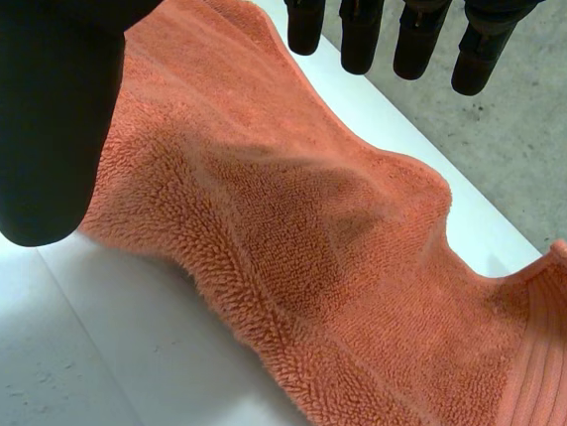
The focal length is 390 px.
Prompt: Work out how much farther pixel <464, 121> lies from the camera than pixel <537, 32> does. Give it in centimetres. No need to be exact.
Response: by 7 cm

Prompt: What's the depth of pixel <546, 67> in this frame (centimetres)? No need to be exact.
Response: Estimated at 34 cm.

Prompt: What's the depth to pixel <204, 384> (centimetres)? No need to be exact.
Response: Around 14 cm.

